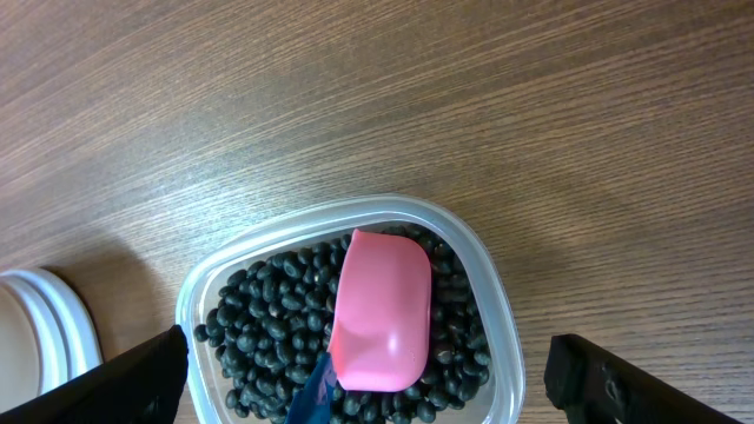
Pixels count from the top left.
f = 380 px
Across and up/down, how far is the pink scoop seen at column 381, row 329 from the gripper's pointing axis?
Right by 3 millimetres, down by 36 millimetres.
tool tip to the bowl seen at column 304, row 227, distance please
84 millimetres.
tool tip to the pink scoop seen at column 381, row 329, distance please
61 millimetres.
